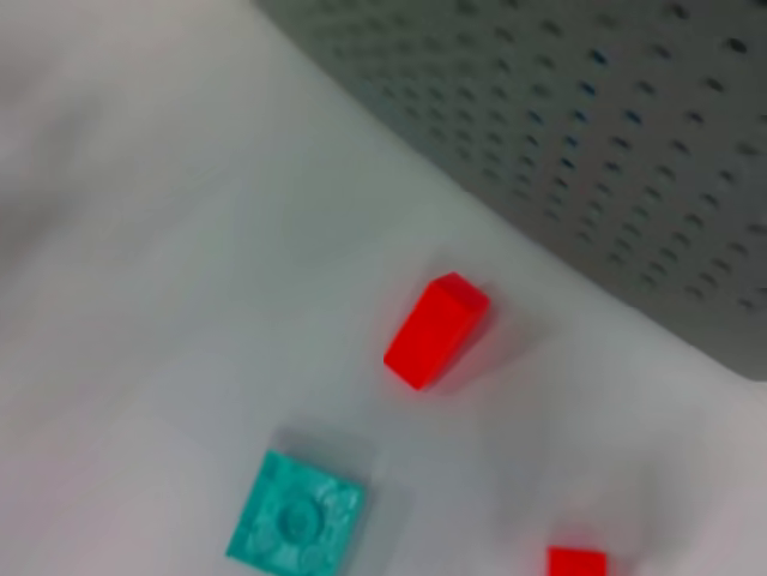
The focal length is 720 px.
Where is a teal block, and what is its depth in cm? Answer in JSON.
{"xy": [296, 520], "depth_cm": 21.7}
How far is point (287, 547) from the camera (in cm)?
21.5
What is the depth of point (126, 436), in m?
0.24
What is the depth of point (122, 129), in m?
0.27
